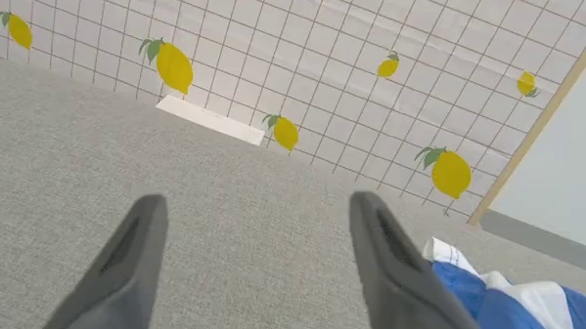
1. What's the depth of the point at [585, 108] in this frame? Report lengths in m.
1.062 m
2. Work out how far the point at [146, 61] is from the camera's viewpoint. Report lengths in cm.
92.7 cm
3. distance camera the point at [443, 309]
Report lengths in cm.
7.7 cm
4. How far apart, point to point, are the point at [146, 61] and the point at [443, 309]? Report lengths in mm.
935 mm
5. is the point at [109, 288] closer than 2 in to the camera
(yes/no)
No
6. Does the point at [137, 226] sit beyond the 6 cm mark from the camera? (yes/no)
Yes
